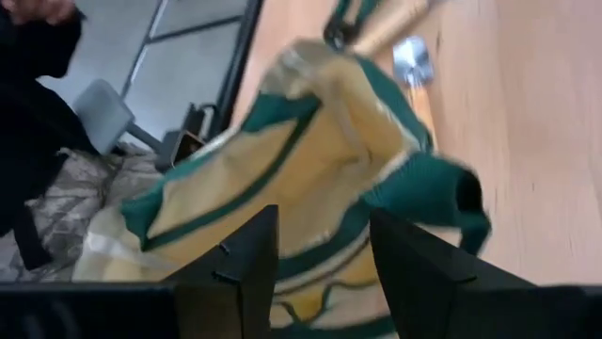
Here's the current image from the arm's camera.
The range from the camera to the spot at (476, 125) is 253 mm.
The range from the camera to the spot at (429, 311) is 68 mm.
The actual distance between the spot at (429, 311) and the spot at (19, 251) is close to 689 mm.
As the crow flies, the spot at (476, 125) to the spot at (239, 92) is 266 mm.
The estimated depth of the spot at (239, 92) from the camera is 385 mm.
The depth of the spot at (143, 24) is 2334 mm.
